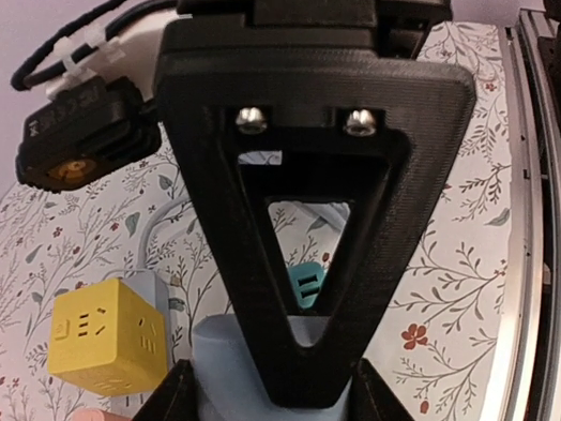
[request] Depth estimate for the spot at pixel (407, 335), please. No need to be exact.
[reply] About 23 cm.
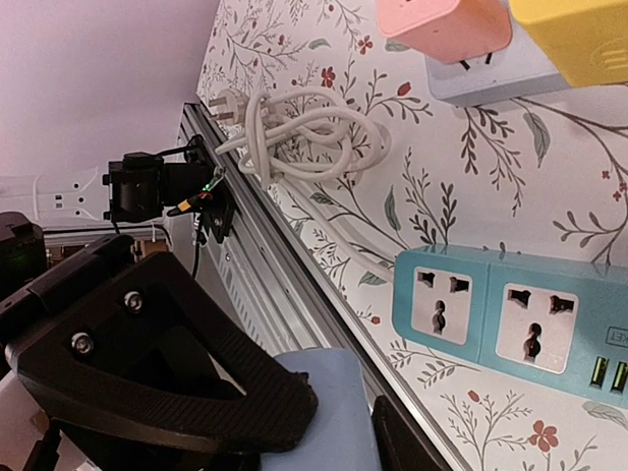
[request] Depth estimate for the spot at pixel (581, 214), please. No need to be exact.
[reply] About 12 cm.
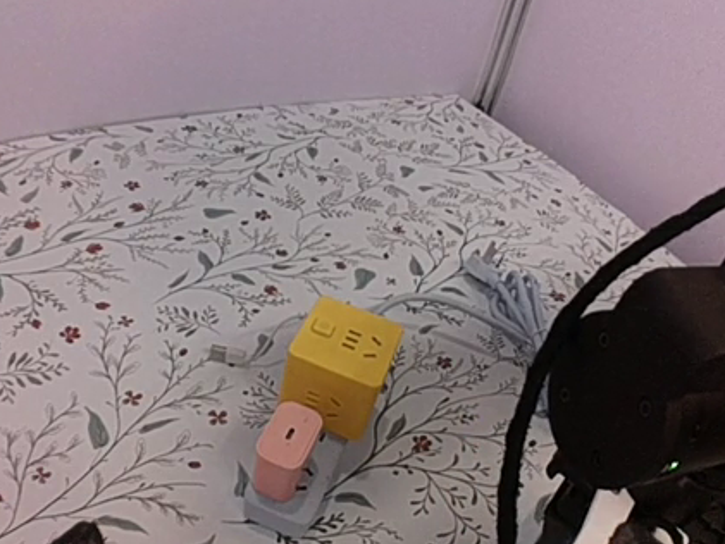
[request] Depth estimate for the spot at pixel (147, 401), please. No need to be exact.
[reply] About 39 cm.
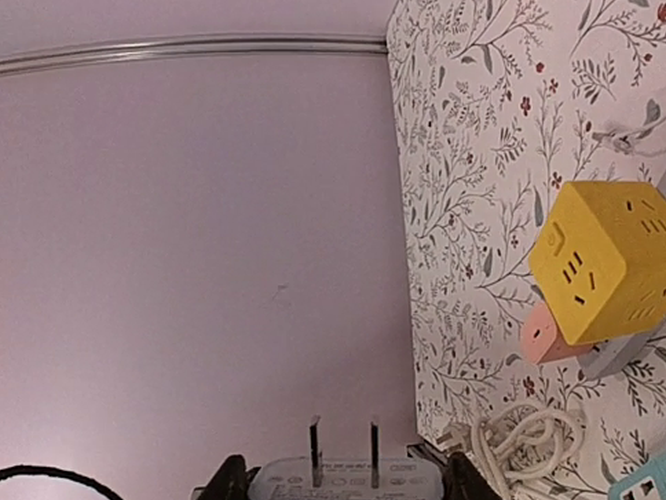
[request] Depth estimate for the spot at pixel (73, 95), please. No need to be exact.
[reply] About 75 cm.
